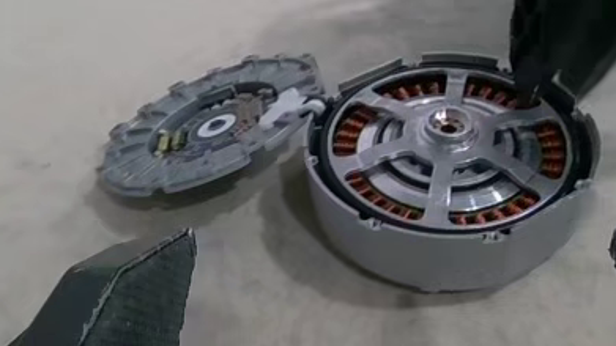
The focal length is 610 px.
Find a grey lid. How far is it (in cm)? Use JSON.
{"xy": [197, 136], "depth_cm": 20.1}
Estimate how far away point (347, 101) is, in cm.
18.8
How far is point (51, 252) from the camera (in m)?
0.18
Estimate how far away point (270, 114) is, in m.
0.19
